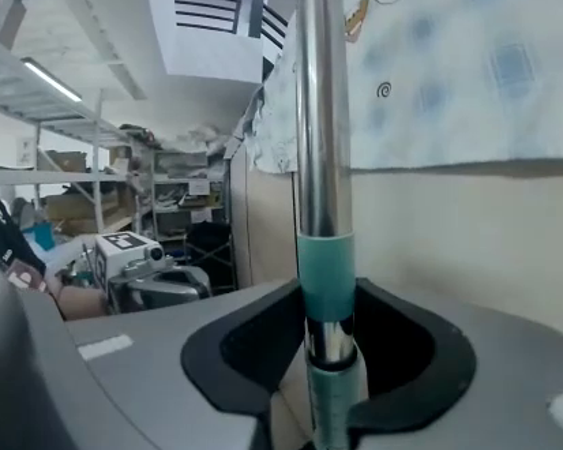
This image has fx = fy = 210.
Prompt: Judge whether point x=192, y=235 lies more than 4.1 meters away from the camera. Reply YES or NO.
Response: NO.

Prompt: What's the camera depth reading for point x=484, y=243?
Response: Roughly 0.13 meters.

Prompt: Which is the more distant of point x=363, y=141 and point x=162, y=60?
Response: Point x=162, y=60 is the farther one.

